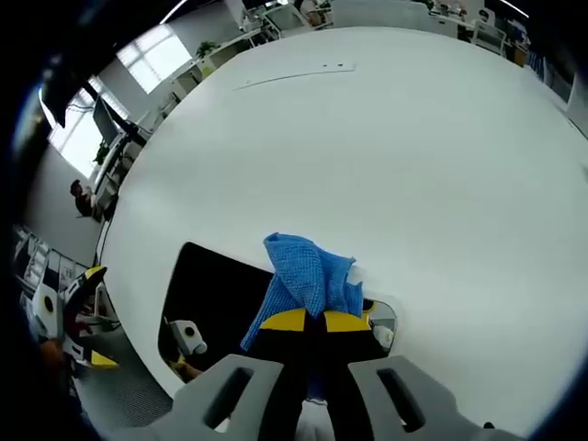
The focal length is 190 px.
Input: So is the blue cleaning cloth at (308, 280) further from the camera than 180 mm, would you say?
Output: no
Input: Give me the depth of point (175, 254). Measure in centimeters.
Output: 20.3
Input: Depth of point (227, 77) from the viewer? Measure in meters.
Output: 0.477
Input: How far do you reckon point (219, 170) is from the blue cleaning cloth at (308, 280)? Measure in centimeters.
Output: 20.5
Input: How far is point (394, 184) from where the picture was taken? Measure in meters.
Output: 0.156
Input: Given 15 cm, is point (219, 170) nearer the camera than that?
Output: no
